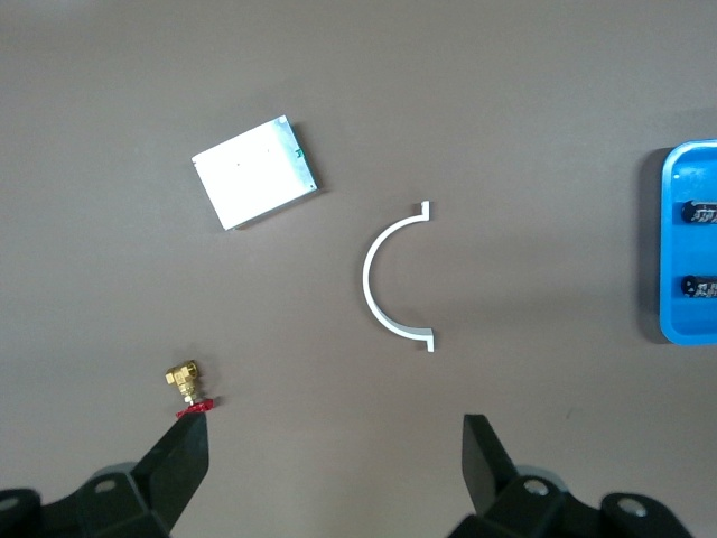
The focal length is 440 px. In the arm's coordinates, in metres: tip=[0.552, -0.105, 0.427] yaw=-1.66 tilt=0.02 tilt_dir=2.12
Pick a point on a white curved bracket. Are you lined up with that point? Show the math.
White curved bracket: pixel (415, 333)
Where the gripper would land: (359, 288)
Gap right in the picture ≈ 0.074 m
Gap up in the picture ≈ -0.061 m
Picture right, in the arm's axes = (cos(yaw), sin(yaw)) = (cos(-1.66), sin(-1.66)) = (-0.089, -0.996)
Picture up, in the arm's axes = (-sin(yaw), cos(yaw)) = (0.996, -0.089)
Move = gap right × picture right + gap up × picture up = 0.074 × (-0.089, -0.996) + (-0.061) × (0.996, -0.089) = (-0.067, -0.068) m
Goal = tip + move = (0.552, -0.105) + (-0.067, -0.068) = (0.485, -0.173) m
Length of the move = √((-0.067)² + (-0.068)²) = 0.095 m
Lined up (within 0.02 m)? 0.095 ≥ 0.02, so no
